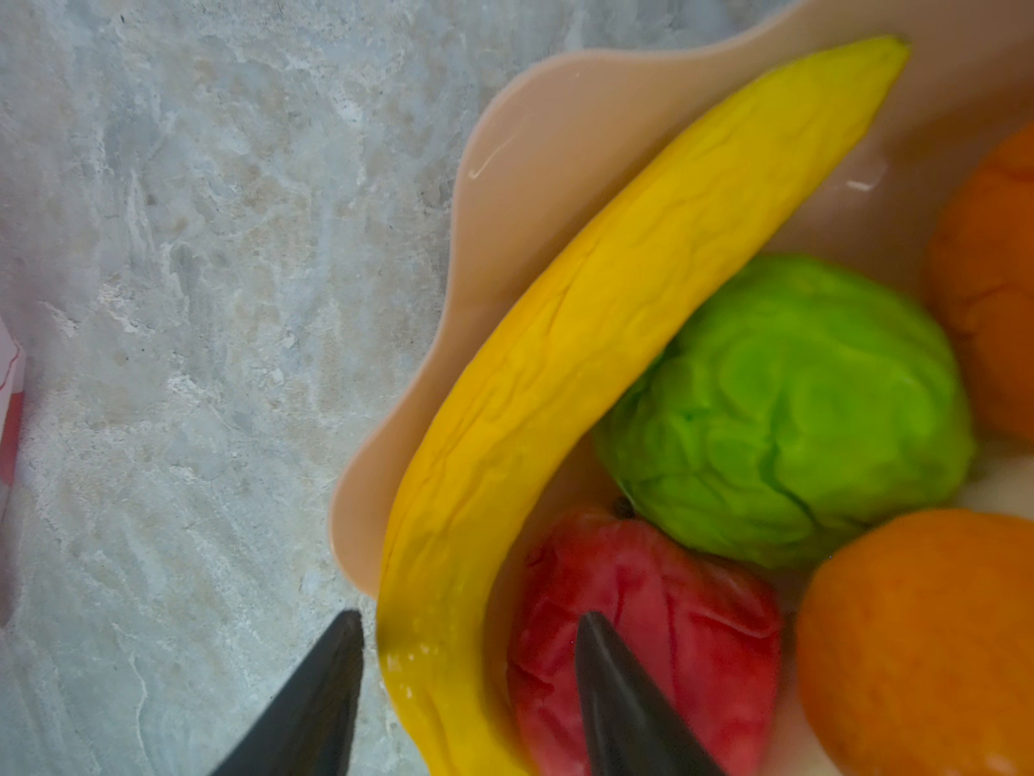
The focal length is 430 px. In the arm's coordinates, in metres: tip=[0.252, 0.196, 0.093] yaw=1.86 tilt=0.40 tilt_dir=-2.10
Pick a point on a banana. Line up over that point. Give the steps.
Banana: at (620, 302)
Spot straight below the gripper: (522, 488)
Error right in the image ≈ 0.028 m
Error up in the image ≈ 0.067 m
Image right, in the arm's axes = (cos(yaw), sin(yaw)) = (cos(1.86), sin(1.86)) = (-0.285, 0.958)
Image up, in the arm's axes = (-sin(yaw), cos(yaw)) = (-0.958, -0.285)
Move = error right * image right + error up * image up = 0.028 * (-0.285, 0.958) + 0.067 * (-0.958, -0.285) = (-0.072, 0.008) m
Target = tip + move = (0.252, 0.196) + (-0.072, 0.008) = (0.180, 0.204) m
Length of the move = sqrt((-0.072)^2 + 0.008^2) = 0.072 m
Lined up before the move (within 0.02 m)? 0.072 >= 0.02, so no
